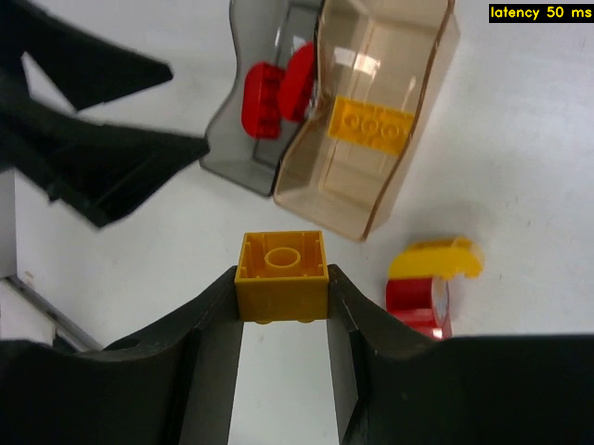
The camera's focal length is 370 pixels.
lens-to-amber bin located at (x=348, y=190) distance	32.1 centimetres.
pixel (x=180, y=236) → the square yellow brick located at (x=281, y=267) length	33.2 centimetres.
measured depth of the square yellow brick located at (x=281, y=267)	13.7 centimetres.
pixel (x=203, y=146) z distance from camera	23.5 centimetres.
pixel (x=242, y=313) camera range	13.3 centimetres.
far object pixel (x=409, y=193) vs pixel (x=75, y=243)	Pixel (x=75, y=243).
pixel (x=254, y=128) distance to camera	31.6 centimetres.
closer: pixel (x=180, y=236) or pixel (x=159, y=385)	Pixel (x=159, y=385).
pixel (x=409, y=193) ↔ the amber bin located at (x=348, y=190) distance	5.3 centimetres.
